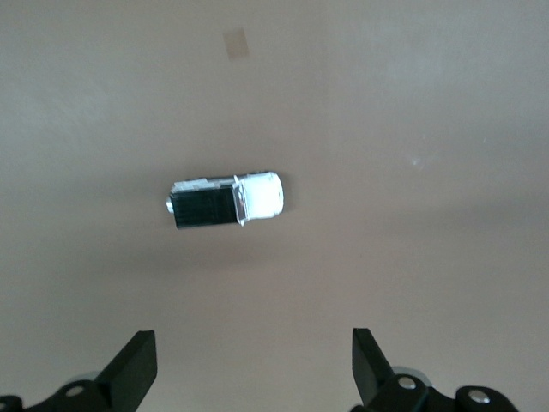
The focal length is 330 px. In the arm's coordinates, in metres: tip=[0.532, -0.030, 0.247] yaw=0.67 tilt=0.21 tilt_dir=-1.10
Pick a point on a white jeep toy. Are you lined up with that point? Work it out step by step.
White jeep toy: pixel (228, 198)
Where the gripper would land: (276, 203)
Offset right in the image ≈ -0.051 m
Offset up in the image ≈ 0.014 m
Image right, in the arm's axes = (cos(yaw), sin(yaw)) = (cos(0.67), sin(0.67)) = (0.784, 0.621)
Image up, in the arm's axes = (-sin(yaw), cos(yaw)) = (-0.621, 0.784)
Move = offset right · image right + offset up · image up = -0.051 · (0.784, 0.621) + 0.014 · (-0.621, 0.784) = (-0.049, -0.021) m
Goal = tip + move = (0.532, -0.030) + (-0.049, -0.021) = (0.483, -0.051) m
Length of the move = √((-0.049)² + (-0.021)²) = 0.053 m
Lined up (within 0.02 m)? 0.053 ≥ 0.02, so no
